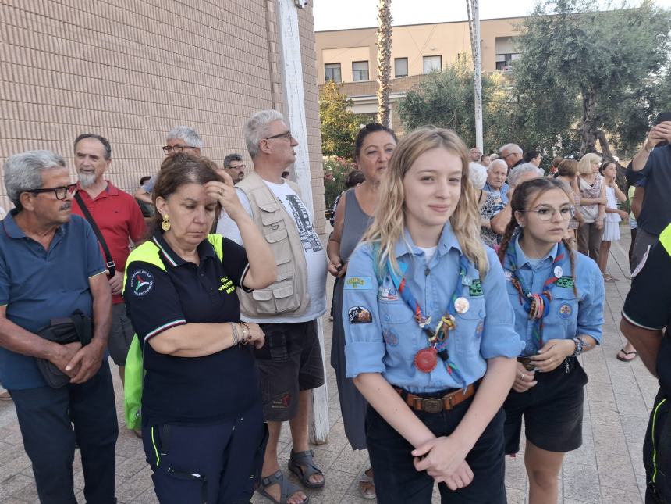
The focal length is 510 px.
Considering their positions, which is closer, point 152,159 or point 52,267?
point 52,267

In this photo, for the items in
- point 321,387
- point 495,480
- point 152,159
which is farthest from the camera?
point 152,159

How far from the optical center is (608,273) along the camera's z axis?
25.9 ft

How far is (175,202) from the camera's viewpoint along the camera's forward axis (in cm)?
205

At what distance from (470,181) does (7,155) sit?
16.3 ft

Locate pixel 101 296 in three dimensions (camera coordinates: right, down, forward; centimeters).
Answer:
(-122, 23, 263)

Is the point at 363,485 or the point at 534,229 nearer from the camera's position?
the point at 534,229

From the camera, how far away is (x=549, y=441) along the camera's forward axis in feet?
7.27

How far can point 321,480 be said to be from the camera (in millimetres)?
3059

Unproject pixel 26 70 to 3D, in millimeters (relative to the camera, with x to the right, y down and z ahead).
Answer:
(-3204, -1874, 5234)

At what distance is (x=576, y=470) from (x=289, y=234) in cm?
228

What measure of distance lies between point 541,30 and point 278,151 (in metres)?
17.0

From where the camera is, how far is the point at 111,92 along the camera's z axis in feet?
20.8

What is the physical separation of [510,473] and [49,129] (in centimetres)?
552

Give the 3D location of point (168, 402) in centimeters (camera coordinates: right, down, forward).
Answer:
(-66, 60, 201)

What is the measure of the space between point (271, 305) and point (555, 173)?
22.2ft

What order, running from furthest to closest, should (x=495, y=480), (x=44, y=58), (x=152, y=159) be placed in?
1. (x=152, y=159)
2. (x=44, y=58)
3. (x=495, y=480)

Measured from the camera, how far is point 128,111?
259 inches

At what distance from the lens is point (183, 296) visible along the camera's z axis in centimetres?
201

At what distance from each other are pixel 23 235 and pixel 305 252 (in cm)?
139

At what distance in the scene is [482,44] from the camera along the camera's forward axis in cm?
3712

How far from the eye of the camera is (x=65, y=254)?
2480 millimetres

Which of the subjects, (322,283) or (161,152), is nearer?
(322,283)
